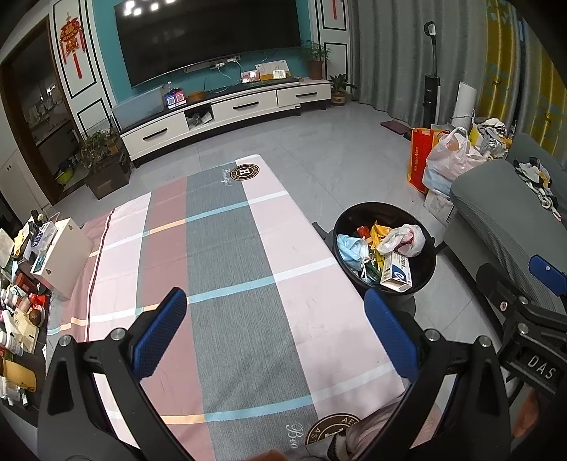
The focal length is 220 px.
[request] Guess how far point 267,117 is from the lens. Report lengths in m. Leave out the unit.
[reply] 1.910
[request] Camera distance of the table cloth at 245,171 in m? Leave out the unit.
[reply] 0.592
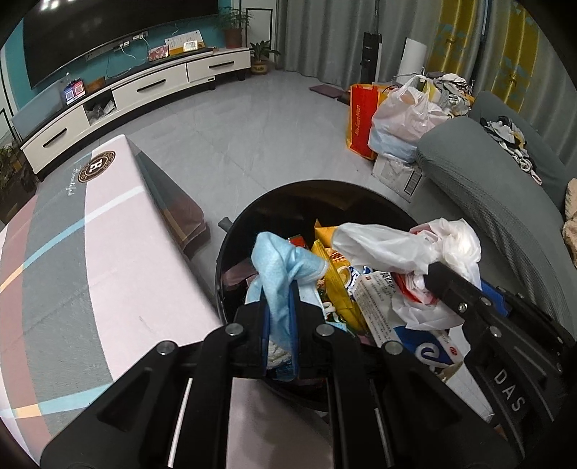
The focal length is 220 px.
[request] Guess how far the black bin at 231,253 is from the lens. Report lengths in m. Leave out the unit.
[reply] 0.183
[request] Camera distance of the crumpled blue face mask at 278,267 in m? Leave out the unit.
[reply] 0.105
